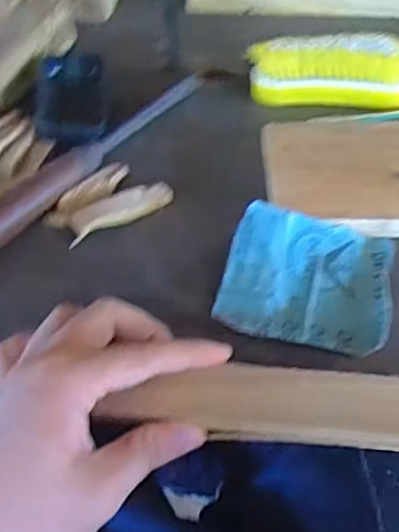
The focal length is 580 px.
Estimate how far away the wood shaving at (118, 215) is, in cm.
39.0
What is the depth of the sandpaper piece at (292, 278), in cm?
33.4
